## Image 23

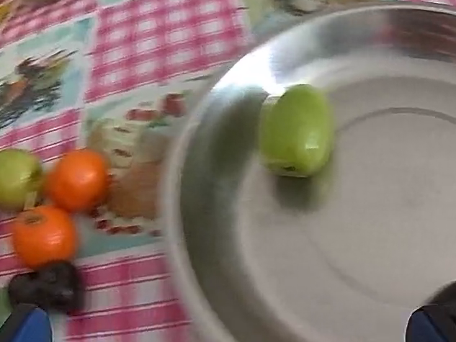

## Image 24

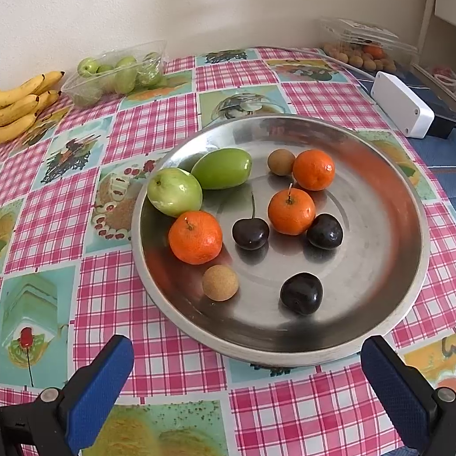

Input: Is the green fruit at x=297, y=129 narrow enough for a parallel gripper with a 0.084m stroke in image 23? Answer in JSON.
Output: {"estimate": true}
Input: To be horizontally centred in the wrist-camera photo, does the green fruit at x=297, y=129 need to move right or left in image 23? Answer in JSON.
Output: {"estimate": "left"}
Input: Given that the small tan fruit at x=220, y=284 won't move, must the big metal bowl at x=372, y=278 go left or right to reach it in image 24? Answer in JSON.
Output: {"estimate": "left"}
